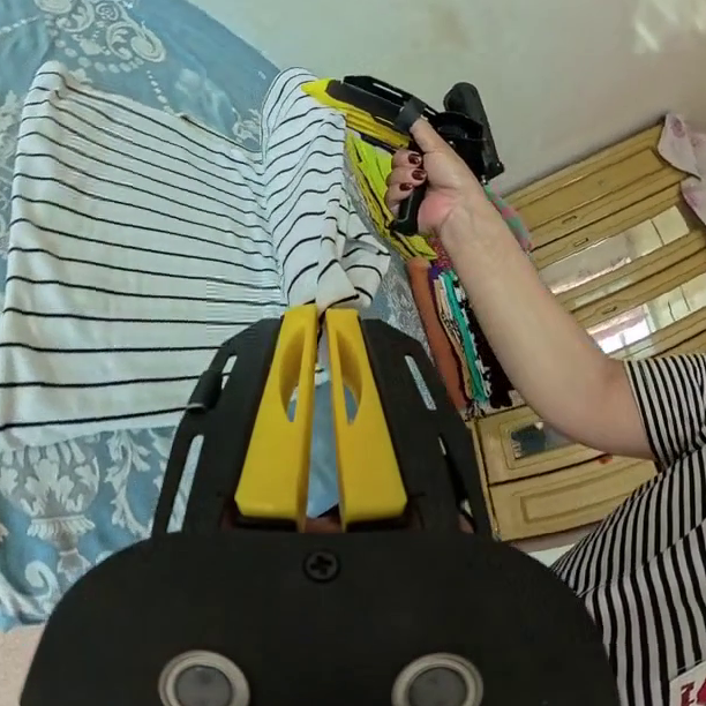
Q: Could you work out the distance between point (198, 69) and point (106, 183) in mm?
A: About 581 mm.
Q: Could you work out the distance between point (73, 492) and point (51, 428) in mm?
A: About 68 mm.
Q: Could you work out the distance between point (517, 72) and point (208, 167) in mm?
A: About 1945 mm.
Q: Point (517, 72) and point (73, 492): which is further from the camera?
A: Point (517, 72) is further away.
